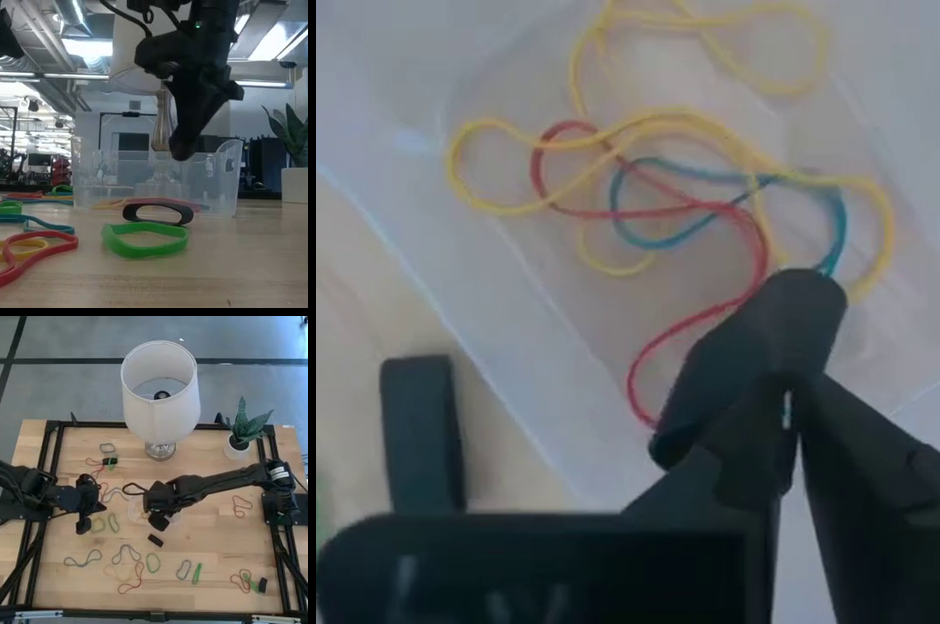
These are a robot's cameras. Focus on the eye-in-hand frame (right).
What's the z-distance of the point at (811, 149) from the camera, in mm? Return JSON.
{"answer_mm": 175}
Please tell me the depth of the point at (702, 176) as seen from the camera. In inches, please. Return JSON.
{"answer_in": 7.1}
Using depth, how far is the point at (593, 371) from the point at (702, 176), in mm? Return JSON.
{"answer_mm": 74}
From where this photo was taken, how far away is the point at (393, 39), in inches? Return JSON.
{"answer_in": 7.6}
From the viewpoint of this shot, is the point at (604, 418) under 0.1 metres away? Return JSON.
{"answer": false}
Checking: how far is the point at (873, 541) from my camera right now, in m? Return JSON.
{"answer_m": 0.063}
